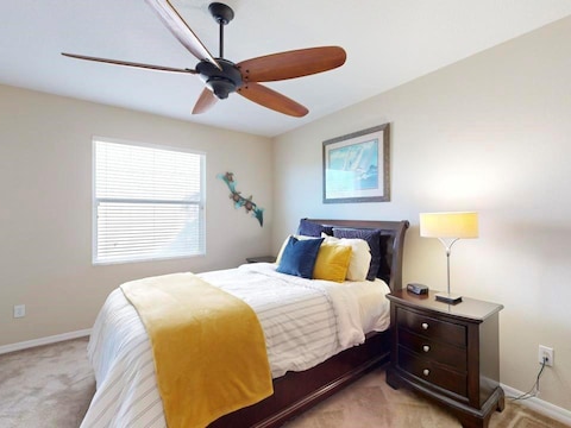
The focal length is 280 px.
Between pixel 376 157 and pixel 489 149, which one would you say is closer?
pixel 489 149

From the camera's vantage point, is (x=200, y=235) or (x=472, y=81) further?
(x=200, y=235)

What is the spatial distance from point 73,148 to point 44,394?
2308 millimetres

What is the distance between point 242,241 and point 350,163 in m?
2.09

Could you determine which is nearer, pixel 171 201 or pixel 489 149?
pixel 489 149

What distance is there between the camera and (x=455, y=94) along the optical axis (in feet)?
7.04

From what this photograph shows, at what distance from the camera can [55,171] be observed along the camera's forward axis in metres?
3.27

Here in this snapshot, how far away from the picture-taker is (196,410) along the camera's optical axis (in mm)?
1383

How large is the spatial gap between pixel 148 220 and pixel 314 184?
2118mm

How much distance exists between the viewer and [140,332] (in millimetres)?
1511

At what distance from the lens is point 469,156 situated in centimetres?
205

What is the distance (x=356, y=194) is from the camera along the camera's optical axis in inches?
119

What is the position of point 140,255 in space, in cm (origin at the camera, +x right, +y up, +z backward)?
(-170, -50, -372)

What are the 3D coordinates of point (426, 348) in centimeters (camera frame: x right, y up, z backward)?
(97, -92, -180)

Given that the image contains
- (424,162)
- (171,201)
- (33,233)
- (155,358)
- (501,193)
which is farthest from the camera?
(171,201)

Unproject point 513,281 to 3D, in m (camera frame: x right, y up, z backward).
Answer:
(1.62, -0.48, -1.79)

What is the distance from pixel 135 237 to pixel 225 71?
107 inches

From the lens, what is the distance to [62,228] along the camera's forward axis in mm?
3303

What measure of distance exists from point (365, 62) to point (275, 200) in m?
2.64

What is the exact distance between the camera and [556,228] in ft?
5.20

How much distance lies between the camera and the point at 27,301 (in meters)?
3.17

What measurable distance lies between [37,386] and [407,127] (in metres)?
3.64

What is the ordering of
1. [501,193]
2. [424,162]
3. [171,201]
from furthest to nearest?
[171,201] > [424,162] > [501,193]
